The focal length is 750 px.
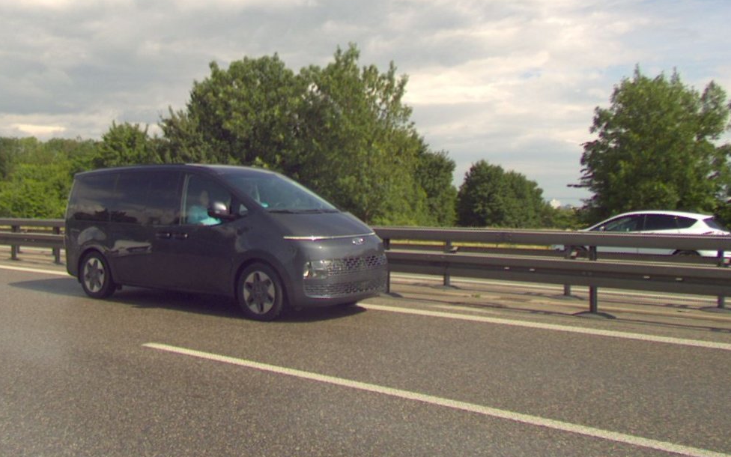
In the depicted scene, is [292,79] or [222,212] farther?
[292,79]

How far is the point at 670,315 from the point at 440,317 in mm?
2873

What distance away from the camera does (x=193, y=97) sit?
5319 centimetres

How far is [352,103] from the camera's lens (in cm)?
4680

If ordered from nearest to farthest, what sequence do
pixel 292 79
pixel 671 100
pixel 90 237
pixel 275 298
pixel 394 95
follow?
pixel 275 298, pixel 90 237, pixel 671 100, pixel 394 95, pixel 292 79

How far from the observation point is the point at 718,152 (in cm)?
3459

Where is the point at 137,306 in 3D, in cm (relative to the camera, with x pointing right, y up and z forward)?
(-310, -106, 988)

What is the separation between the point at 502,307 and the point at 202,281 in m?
4.08

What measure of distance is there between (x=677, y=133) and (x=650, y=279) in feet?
82.2

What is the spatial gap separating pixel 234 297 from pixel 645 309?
222 inches

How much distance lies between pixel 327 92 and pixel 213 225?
122 ft

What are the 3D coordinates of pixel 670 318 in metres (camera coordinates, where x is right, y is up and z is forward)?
(3.63, -1.05, 10.18)

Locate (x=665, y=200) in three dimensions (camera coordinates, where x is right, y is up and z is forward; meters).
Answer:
(11.95, 1.20, 33.70)

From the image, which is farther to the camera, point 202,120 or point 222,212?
point 202,120

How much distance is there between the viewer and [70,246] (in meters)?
10.9

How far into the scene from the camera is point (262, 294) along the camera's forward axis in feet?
29.4

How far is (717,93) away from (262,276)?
3006 cm

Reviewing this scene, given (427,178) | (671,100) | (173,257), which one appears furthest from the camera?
(427,178)

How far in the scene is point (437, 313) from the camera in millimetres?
9788

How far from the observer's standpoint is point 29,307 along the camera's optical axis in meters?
9.85

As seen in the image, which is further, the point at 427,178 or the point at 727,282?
the point at 427,178

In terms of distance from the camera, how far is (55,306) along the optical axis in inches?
385

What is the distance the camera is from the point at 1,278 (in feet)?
44.6
